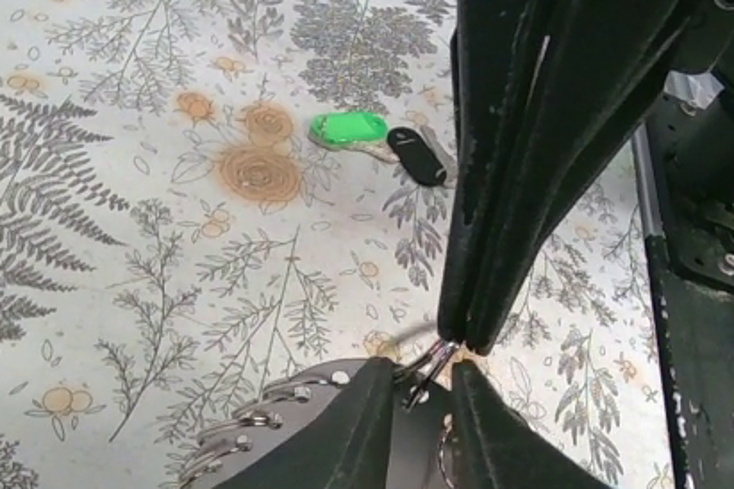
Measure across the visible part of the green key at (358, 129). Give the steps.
Actual size ≈ 4.6 cm
Opposite edges: (311, 129), (388, 129)
Apparent size = 388 - 311 = 77 px
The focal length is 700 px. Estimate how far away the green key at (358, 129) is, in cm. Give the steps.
Distance = focal length × actual size / apparent size = 700 × 4.6 / 77 = 41.8 cm
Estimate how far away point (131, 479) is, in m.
0.245
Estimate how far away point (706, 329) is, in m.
0.408
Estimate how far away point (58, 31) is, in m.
0.367
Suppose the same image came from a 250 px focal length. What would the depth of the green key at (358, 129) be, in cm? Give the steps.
Distance = focal length × actual size / apparent size = 250 × 4.6 / 77 = 14.9 cm
